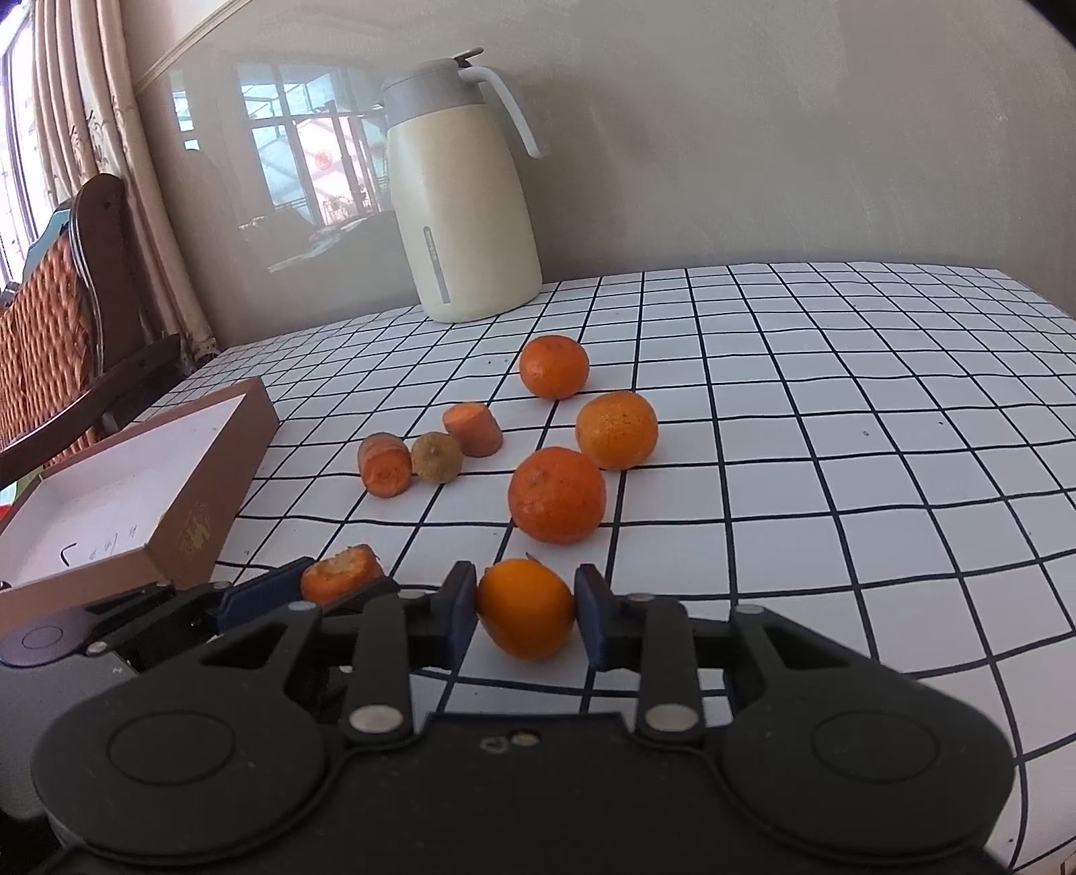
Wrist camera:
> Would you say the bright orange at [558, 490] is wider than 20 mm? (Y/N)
Y
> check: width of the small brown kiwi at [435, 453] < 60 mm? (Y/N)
Y
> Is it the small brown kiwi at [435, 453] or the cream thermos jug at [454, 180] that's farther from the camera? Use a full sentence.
Comparing how far the small brown kiwi at [435, 453] and the cream thermos jug at [454, 180] are from the camera, the farther is the cream thermos jug.
